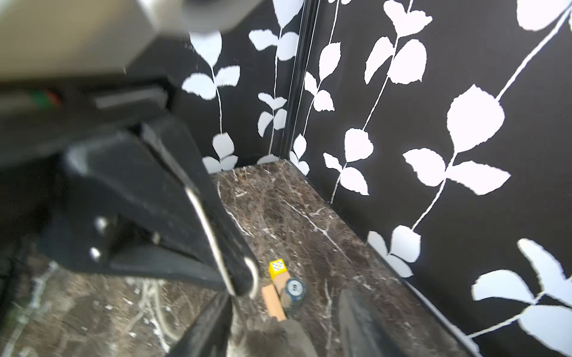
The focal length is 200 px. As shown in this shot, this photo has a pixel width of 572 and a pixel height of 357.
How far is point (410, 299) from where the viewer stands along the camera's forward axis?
0.462 meters

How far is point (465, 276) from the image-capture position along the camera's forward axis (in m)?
0.414

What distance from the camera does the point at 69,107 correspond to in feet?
0.209

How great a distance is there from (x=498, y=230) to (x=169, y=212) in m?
0.515

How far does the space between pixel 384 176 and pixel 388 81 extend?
212 mm

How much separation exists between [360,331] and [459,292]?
53.2cm

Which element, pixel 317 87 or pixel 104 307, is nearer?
pixel 104 307

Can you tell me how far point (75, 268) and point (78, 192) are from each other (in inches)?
1.74

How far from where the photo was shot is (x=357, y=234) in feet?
1.949

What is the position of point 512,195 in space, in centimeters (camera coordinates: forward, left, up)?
(33.7, -37.8, -2.7)

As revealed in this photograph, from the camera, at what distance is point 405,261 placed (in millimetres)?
518

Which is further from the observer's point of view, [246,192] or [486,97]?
[246,192]

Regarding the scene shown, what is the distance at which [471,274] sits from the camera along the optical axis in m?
0.403

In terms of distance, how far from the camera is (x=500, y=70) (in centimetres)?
32.5

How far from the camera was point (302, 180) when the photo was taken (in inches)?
29.11

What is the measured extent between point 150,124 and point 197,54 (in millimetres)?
569

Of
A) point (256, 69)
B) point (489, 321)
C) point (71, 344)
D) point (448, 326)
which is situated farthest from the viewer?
point (256, 69)

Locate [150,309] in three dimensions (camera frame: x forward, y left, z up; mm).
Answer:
(354, 246, -223)

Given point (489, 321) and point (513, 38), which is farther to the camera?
point (489, 321)

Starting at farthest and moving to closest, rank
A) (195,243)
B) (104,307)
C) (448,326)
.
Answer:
(448,326)
(104,307)
(195,243)

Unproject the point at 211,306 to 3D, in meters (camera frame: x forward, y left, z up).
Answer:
(0.076, 0.029, -0.047)

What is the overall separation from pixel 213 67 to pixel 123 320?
575 millimetres

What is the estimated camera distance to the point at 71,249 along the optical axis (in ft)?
0.246
